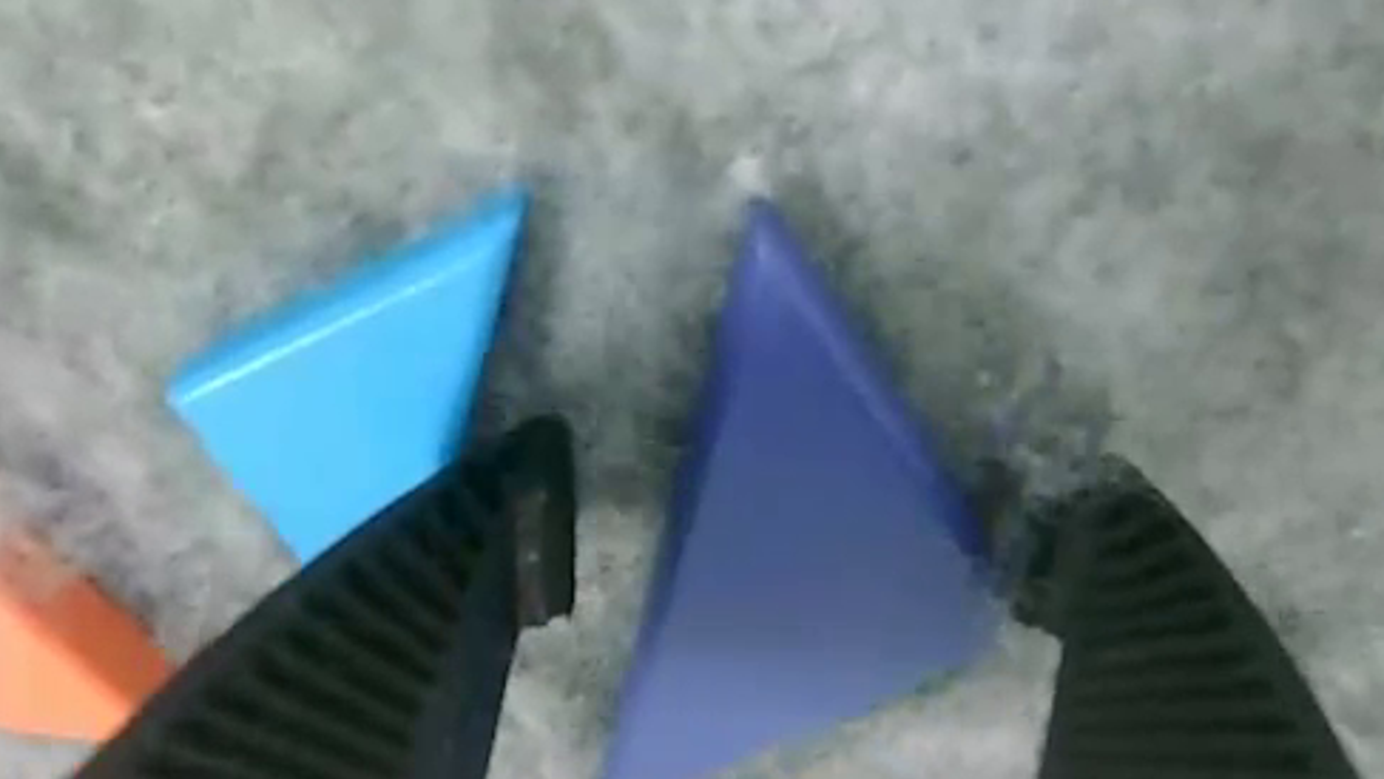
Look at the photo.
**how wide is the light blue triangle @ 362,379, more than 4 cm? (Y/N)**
N

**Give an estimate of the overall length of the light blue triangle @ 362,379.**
About 3.0 cm

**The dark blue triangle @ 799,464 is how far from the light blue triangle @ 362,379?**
About 3.7 cm

